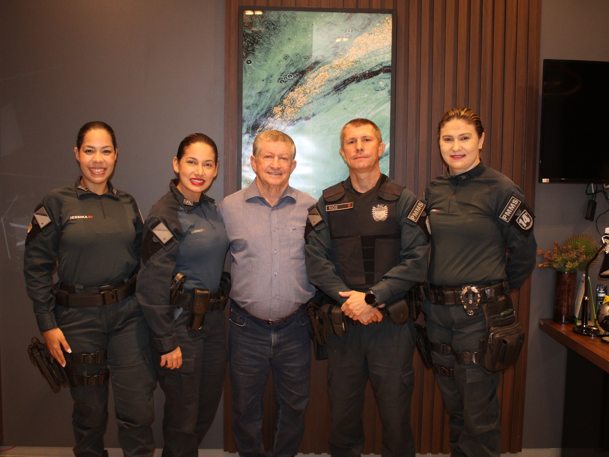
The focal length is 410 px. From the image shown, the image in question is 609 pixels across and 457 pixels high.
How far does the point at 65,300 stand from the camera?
2.11 metres

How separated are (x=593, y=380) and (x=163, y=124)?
132 inches

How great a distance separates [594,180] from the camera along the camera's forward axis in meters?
2.79

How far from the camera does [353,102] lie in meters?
2.83

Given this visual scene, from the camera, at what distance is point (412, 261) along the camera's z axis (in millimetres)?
2201

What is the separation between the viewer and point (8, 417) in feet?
9.40

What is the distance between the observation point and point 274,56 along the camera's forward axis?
278 centimetres

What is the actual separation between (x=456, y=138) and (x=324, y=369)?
1769mm

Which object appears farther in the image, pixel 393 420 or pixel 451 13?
pixel 451 13

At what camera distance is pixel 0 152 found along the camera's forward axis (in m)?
2.78

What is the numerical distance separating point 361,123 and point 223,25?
4.19 feet

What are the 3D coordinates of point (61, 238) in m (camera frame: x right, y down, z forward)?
(-1.29, 0.06, 2.12)

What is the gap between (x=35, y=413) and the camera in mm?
2872

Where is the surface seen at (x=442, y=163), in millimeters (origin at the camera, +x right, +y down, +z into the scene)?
(961, -453, 2880)

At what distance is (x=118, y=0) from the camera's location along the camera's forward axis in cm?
276

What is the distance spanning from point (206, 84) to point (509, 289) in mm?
2351

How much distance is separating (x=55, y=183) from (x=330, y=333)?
7.05ft

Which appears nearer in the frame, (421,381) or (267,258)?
(267,258)

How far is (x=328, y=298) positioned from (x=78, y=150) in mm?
1633

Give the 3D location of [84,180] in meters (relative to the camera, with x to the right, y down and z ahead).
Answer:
(-1.25, -0.27, 2.27)
